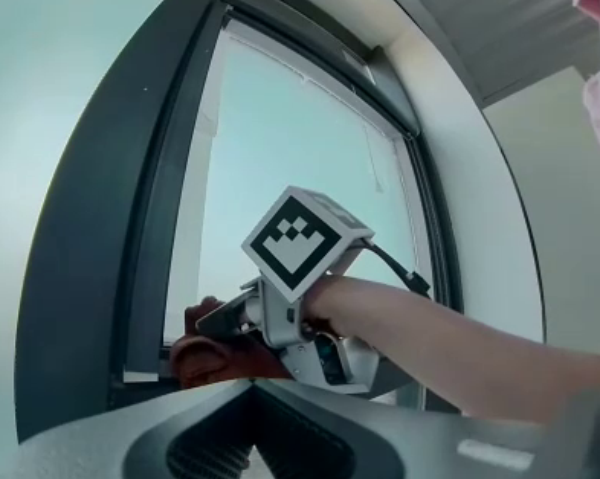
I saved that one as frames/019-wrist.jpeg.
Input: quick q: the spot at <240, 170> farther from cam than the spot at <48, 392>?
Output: yes
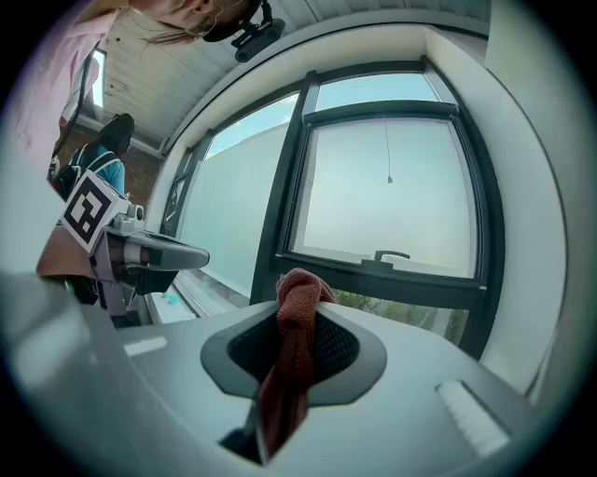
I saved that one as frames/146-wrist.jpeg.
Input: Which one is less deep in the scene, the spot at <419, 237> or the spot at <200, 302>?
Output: the spot at <419, 237>
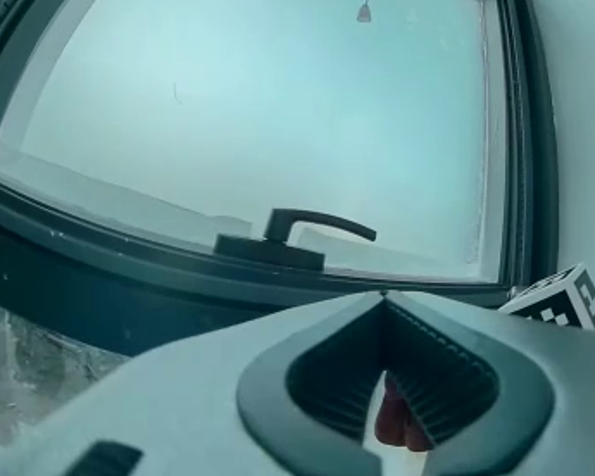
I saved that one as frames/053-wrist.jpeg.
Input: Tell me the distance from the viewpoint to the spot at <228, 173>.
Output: 31.0 centimeters
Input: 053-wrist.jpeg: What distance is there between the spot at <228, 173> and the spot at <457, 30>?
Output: 56.7 centimeters
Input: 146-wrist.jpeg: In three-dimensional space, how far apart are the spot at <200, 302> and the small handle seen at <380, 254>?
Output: 150.6 centimeters
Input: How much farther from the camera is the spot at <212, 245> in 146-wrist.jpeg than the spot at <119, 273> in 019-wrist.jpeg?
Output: 94.7 centimeters
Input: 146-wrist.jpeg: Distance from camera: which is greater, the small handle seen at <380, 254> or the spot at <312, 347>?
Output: the small handle seen at <380, 254>
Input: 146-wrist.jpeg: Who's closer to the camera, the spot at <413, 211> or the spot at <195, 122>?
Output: the spot at <413, 211>
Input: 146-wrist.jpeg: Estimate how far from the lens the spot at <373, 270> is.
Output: 44.8 centimeters
